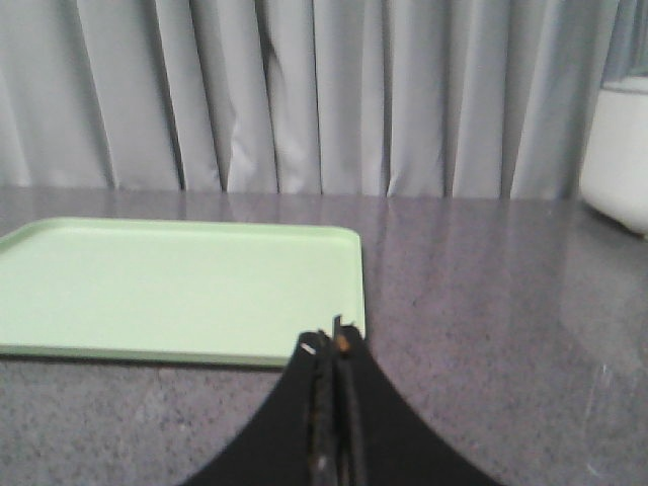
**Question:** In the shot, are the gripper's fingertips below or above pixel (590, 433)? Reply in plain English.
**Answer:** The gripper's fingertips appear above pixel (590, 433) in the shot.

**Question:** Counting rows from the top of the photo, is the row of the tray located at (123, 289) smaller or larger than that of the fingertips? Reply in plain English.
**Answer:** The row number is smaller for the tray located at (123, 289).

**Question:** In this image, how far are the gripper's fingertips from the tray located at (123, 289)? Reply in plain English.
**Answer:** Distance from the claw tips to the tray is estimated at 37.3 cm.

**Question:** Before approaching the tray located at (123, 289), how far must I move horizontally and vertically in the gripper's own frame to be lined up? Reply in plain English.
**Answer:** To line the gripper up with the tray located at (123, 289) in its own frame, it should move 18.0 cm left and 13.3 cm down.

